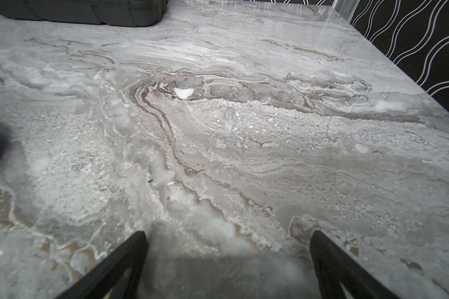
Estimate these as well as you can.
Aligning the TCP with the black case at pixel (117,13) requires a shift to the left.
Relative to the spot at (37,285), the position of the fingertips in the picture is higher.
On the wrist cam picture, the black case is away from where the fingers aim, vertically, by 14.0 cm up.
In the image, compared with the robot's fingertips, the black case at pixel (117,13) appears higher.
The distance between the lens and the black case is 24.2 cm.
